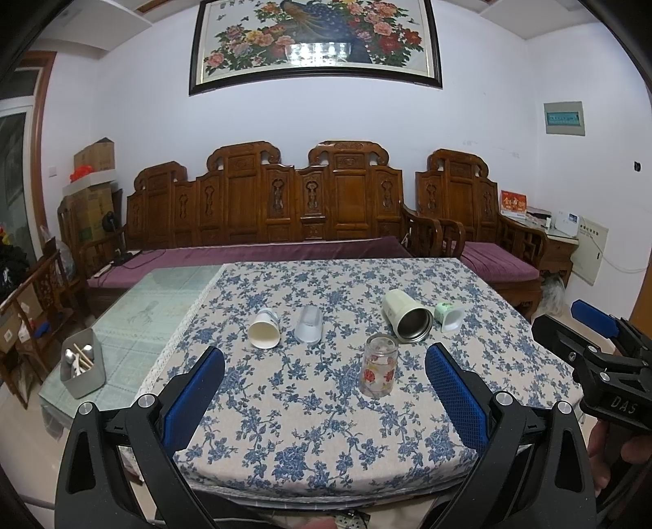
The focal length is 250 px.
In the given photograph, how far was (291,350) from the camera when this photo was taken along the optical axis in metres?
0.523

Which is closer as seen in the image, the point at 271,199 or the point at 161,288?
the point at 161,288

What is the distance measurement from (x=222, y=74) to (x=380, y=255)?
65.95 inches

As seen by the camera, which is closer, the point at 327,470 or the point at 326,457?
the point at 327,470

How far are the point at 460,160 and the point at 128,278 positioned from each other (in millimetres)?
2278

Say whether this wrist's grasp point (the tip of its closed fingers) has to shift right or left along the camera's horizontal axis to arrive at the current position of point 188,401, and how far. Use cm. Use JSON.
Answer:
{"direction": "left", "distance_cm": 5.0}

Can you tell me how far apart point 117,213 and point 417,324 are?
7.564ft

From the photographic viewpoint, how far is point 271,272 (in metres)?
0.881

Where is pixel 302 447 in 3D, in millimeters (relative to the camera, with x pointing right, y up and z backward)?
(-36, -260, -317)

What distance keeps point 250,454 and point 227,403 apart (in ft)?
0.375

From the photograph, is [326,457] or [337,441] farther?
[337,441]

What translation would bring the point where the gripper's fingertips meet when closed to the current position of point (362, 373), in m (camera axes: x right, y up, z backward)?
(0.063, -0.130, -0.269)

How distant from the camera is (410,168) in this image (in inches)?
60.79

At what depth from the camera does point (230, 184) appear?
1.527 metres

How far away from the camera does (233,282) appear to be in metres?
0.813

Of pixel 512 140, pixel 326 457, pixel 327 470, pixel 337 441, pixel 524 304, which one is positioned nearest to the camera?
pixel 327 470

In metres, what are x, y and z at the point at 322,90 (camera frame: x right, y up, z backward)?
(-0.023, 1.243, -1.335)

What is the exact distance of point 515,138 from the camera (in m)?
1.371

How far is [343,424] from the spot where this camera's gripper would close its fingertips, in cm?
30.7

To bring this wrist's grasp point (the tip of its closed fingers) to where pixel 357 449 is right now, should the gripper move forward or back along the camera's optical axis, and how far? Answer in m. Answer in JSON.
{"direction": "forward", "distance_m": 0.182}

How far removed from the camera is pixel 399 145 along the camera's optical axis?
4.876ft

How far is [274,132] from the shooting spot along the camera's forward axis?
4.745 feet

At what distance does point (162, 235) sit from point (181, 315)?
1322 mm

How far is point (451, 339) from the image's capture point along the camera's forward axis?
53.3cm

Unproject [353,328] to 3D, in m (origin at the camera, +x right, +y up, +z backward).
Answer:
(0.066, -0.126, -0.591)

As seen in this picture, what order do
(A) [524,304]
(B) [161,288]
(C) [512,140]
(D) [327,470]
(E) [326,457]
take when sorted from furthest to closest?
1. (C) [512,140]
2. (A) [524,304]
3. (B) [161,288]
4. (E) [326,457]
5. (D) [327,470]

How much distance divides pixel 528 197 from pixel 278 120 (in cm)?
206.3
